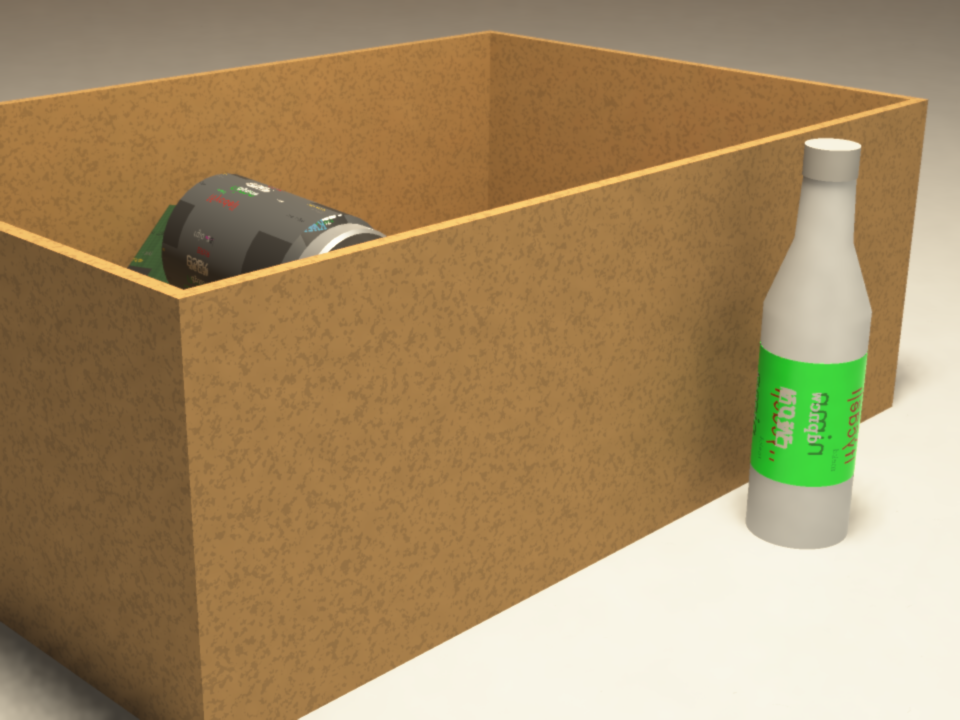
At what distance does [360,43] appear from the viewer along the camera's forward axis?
2.564m

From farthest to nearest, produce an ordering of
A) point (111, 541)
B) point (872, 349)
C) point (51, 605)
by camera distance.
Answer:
point (872, 349)
point (51, 605)
point (111, 541)

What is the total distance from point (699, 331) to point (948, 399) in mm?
309

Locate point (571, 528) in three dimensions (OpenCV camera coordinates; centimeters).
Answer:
(5.0, 9.3, 83.6)

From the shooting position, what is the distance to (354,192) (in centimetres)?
119.0

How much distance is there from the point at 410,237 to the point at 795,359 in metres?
0.264

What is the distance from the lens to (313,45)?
8.327 ft

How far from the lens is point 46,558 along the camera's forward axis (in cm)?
73.8

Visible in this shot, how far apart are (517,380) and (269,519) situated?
162 mm

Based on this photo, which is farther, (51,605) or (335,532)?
(51,605)

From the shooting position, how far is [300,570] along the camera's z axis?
0.690m

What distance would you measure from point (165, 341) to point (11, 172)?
0.410 metres

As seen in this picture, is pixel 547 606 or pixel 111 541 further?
pixel 547 606

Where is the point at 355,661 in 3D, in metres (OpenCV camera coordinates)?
(-0.060, 0.145, 0.733)

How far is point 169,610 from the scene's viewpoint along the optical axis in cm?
66.7

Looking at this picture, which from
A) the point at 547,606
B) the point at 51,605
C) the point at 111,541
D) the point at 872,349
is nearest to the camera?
the point at 111,541

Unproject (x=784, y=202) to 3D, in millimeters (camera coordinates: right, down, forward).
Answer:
(182, -94, 910)

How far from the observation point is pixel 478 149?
4.199 feet

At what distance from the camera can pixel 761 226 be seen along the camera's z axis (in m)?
0.898

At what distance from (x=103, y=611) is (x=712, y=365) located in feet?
1.254

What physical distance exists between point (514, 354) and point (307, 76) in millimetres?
443

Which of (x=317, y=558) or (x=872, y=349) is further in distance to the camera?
(x=872, y=349)

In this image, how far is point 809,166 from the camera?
32.41 inches
